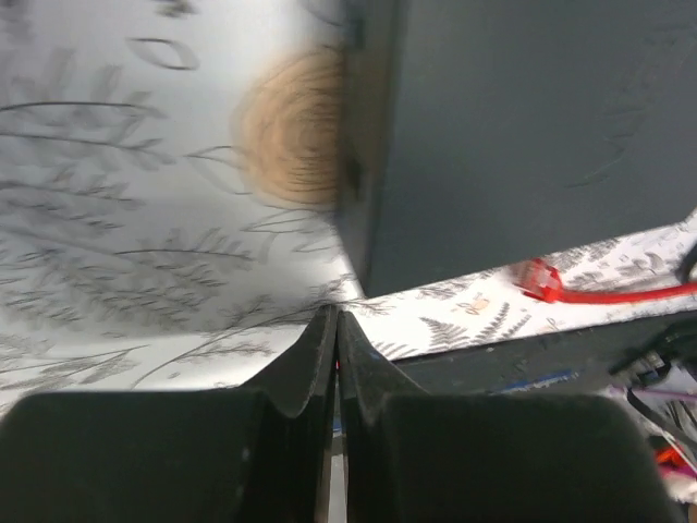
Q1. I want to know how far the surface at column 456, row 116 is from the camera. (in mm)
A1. Close to 68 mm.

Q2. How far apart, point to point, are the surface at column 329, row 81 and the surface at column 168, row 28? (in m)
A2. I'd say 0.030 m.

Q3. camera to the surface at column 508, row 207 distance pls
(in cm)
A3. I'd say 9.0 cm.

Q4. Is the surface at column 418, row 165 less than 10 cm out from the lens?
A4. yep

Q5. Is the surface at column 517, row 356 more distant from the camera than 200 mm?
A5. yep

